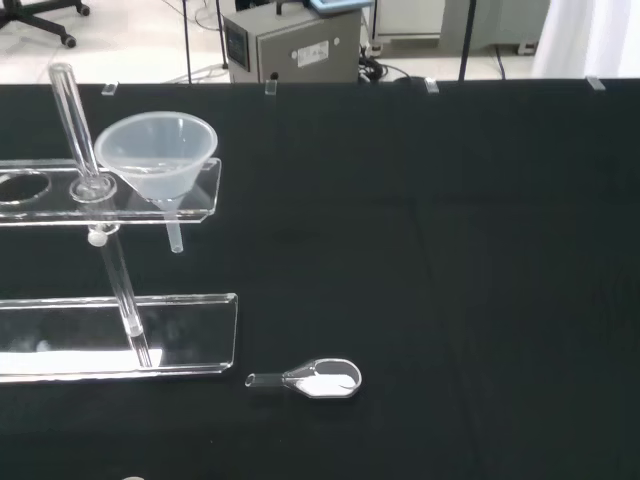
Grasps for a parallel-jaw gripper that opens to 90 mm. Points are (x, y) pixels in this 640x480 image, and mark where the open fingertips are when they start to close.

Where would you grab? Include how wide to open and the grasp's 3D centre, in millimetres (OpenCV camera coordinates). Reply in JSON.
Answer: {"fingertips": [[335, 422], [338, 350]], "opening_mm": 79, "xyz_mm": [13, 133, 568]}

